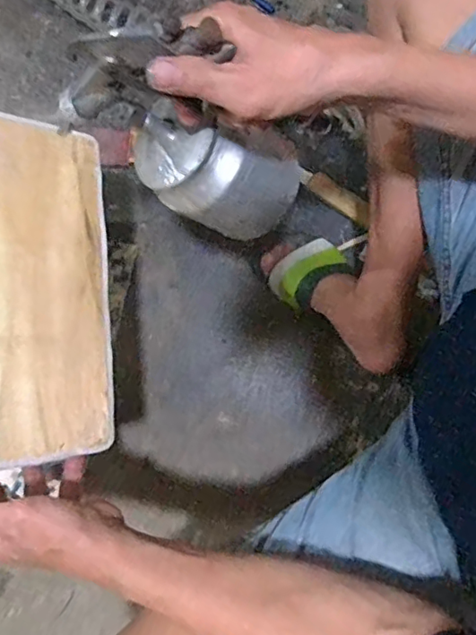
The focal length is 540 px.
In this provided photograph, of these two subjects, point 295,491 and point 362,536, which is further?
point 295,491

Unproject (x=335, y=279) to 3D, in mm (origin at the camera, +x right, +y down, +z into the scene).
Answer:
(120, -47, 655)

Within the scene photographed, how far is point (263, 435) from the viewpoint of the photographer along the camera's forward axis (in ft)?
2.418

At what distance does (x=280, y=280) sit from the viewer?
0.738m

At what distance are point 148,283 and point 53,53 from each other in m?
0.399

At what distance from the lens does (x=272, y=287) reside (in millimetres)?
748

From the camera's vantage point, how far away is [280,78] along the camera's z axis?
0.306 metres

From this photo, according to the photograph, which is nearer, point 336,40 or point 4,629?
point 336,40

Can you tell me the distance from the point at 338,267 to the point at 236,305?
0.492 feet

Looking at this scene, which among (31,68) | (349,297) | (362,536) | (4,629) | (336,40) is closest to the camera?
(336,40)

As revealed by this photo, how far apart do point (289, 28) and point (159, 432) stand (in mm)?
557

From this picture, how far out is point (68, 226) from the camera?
1.658 ft

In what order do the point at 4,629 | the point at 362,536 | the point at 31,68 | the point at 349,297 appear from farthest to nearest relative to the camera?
1. the point at 31,68
2. the point at 4,629
3. the point at 349,297
4. the point at 362,536

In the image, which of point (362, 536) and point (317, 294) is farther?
point (317, 294)

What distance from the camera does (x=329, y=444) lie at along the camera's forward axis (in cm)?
73.1

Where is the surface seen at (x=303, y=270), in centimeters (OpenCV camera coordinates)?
(8.7, -6.3, 70.9)

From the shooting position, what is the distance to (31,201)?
48.8cm

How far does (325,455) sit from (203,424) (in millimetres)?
167

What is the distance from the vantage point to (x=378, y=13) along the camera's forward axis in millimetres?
481

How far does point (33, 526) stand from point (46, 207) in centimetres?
26.8

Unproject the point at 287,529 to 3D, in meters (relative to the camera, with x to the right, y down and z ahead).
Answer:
(0.041, 0.174, 0.466)

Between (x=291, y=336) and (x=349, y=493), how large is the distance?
11.94 inches

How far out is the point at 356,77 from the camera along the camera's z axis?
1.008 feet
